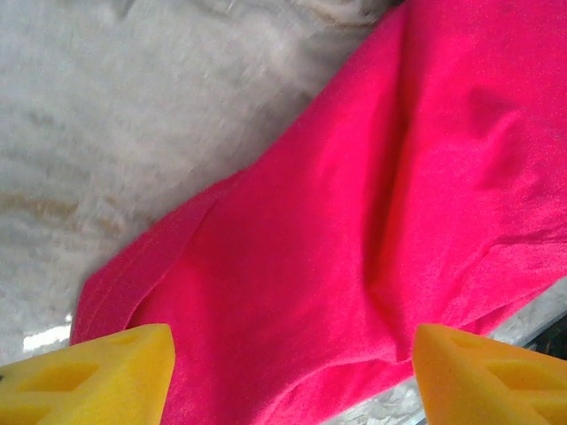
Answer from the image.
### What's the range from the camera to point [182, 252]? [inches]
The camera is 5.3 inches from point [182, 252].

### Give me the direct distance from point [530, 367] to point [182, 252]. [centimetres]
They're about 11.2 centimetres apart.

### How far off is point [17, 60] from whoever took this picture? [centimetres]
Its depth is about 10.4 centimetres.

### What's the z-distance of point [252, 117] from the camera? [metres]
Estimated at 0.147 metres.

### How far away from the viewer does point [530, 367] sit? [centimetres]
Its depth is about 6.9 centimetres.

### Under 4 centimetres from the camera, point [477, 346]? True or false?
false

